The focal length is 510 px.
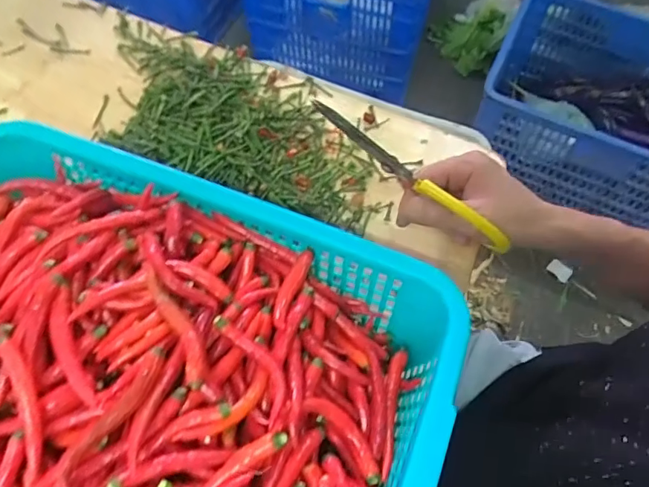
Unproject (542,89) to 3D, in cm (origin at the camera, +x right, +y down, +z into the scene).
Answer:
(59.8, -42.1, 134.8)

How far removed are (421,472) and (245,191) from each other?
0.298 m

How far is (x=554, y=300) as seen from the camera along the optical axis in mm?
1193

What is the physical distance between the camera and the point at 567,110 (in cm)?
121.8

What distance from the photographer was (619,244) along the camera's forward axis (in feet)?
1.325

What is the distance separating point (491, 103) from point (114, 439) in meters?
1.009

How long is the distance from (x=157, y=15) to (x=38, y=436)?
149.6 cm

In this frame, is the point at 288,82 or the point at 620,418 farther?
the point at 288,82

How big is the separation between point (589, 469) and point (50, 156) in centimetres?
43.1

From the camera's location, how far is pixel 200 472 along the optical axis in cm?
28.5

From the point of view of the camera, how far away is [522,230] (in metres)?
0.404

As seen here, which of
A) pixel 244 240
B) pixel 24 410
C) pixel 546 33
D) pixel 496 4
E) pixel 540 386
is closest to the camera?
pixel 24 410

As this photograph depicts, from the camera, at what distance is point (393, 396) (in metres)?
0.349

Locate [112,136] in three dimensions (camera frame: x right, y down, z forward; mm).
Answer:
(-210, -107, 521)

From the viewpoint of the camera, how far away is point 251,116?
0.523 metres

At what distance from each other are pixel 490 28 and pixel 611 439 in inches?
59.97

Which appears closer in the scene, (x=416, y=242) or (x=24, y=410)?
(x=24, y=410)

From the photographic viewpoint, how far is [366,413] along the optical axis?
32.9 cm

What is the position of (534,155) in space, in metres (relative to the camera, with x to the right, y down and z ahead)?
(0.494, -0.207, 1.155)

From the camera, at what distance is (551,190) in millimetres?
1209

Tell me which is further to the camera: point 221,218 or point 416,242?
point 416,242

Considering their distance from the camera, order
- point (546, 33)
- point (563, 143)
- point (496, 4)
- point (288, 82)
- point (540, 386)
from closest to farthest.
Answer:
point (540, 386), point (288, 82), point (563, 143), point (546, 33), point (496, 4)

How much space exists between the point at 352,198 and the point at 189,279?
8.08 inches
